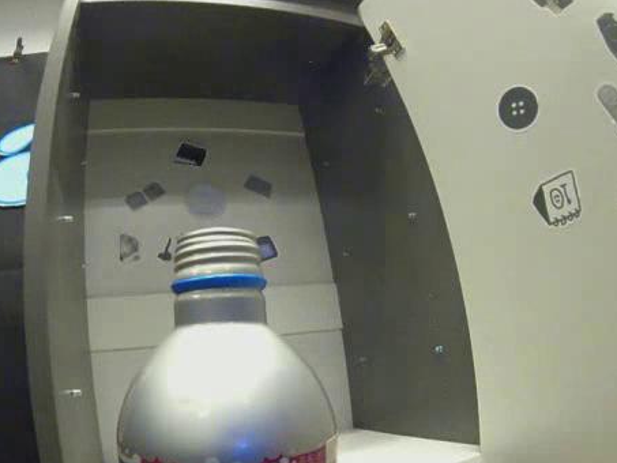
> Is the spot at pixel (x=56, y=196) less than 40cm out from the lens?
Yes
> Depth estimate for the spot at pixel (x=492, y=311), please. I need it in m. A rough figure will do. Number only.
0.36
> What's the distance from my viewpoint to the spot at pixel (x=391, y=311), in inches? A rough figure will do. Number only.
20
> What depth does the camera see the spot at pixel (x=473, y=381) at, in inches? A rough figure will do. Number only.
15
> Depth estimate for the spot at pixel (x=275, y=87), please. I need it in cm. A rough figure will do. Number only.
71
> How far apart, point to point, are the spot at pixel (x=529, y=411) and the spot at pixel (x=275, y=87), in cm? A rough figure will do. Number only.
64
